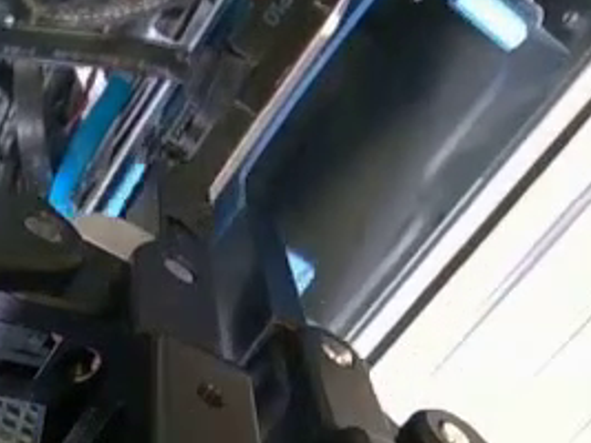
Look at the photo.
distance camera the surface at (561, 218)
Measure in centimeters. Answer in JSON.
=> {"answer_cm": 39.2}
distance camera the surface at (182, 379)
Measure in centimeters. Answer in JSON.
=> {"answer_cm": 9.1}
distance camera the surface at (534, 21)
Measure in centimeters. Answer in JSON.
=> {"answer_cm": 19.0}
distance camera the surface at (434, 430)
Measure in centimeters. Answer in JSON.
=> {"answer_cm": 11.5}
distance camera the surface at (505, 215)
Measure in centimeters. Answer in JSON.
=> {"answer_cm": 19.8}
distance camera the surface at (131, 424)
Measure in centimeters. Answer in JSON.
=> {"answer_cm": 8.6}
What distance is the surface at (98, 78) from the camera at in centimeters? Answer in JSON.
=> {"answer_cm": 26.0}
